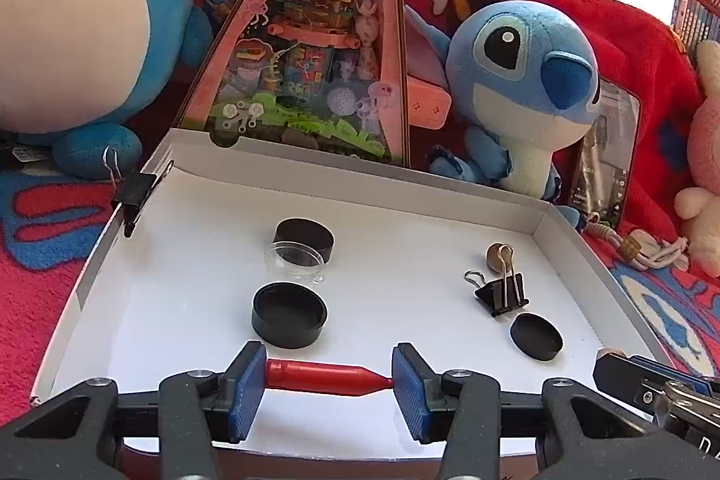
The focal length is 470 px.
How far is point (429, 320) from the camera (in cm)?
24.8
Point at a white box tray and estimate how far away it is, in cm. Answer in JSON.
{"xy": [160, 301], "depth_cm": 20.5}
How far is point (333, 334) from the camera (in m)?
0.221
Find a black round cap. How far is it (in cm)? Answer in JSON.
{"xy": [288, 313], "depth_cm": 21.1}
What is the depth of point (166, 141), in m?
0.287
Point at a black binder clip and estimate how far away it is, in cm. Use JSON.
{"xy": [502, 296], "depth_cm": 26.8}
